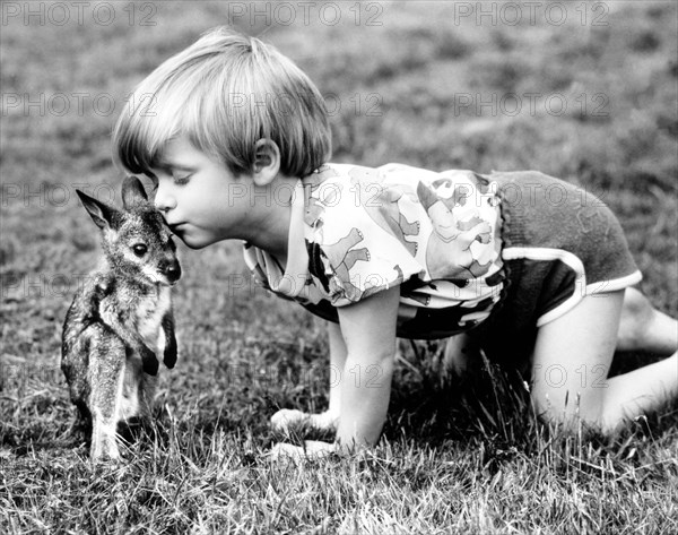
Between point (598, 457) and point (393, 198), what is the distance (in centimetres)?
115

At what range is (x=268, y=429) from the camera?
321 centimetres

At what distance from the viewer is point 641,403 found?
3.37 meters

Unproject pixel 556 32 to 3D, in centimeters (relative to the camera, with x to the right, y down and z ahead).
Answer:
(194, -209, 754)

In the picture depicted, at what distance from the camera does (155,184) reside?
2832mm

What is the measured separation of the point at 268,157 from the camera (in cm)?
282

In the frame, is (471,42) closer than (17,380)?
No

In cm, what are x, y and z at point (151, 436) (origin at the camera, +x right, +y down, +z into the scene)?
(-64, 58, 291)

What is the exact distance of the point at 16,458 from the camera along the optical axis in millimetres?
2867

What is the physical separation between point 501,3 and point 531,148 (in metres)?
3.18

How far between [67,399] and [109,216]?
3.45 ft

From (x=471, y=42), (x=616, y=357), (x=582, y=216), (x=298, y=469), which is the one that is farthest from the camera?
(x=471, y=42)

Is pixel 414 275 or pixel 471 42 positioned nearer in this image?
pixel 414 275

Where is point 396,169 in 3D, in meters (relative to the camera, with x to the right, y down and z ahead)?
(0.21, -0.37, 3.18)

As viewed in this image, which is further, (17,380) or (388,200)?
(17,380)

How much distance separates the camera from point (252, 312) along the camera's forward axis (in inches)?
165

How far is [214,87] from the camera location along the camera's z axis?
2.73 m

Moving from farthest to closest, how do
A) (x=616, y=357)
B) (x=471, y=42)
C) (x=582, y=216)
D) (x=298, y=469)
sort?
1. (x=471, y=42)
2. (x=616, y=357)
3. (x=582, y=216)
4. (x=298, y=469)

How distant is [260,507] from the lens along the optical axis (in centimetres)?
246

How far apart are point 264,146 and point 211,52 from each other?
0.38m

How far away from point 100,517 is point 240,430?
30.5 inches

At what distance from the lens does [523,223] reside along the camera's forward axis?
10.4 feet

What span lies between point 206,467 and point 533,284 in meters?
1.37
